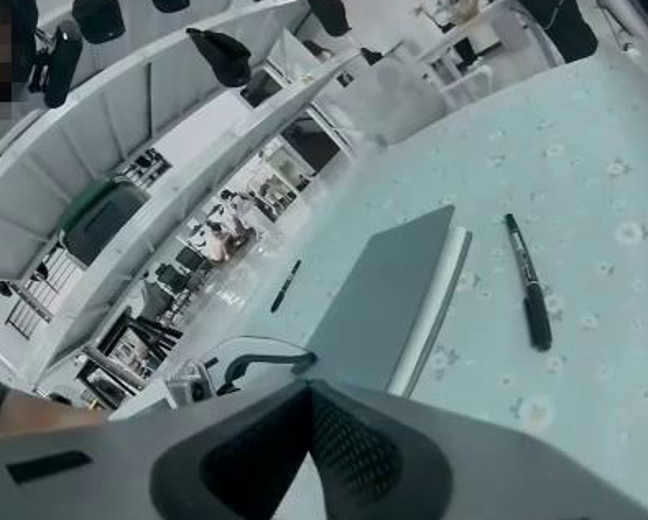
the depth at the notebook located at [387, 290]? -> about 0.27 metres
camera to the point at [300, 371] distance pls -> about 0.27 metres
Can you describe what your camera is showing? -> A closed grey notebook lies between two dark pens on a pale blue-green floral tablecloth, with your gripper at the bottom and a large bright room with chairs and people in the background.
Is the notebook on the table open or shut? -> Shut
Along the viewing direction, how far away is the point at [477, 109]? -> about 0.41 metres
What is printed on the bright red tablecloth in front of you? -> The tablecloth is pale blue-green rather than red, and it has a flower print.
